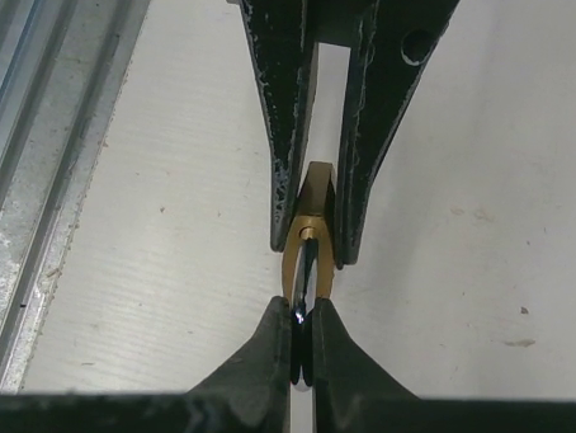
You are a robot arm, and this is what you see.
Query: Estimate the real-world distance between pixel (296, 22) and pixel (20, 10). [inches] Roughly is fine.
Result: 9in
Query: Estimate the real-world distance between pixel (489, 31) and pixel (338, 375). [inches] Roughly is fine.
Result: 10in
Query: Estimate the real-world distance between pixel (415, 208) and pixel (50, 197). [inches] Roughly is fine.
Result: 7in
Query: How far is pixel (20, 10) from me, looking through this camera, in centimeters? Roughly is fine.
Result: 29cm
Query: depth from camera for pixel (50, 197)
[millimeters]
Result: 263mm
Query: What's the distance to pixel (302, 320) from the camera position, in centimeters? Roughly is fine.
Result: 12cm
